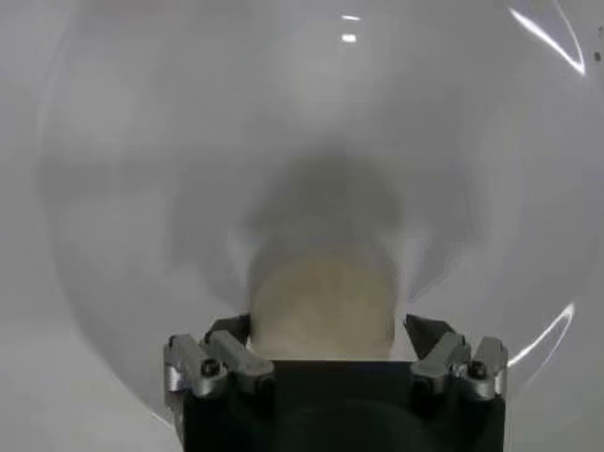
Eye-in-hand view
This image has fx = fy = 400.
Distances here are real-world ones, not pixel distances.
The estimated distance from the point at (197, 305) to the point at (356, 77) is 16.3 cm.
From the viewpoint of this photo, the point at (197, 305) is 23.6 cm away.
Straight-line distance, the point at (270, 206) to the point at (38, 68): 15.1 cm.
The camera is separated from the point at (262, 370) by 15.0 cm.
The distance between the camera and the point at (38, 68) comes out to 22.8 cm.
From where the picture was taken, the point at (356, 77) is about 23.9 cm away.
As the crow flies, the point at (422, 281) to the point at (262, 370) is 13.7 cm.
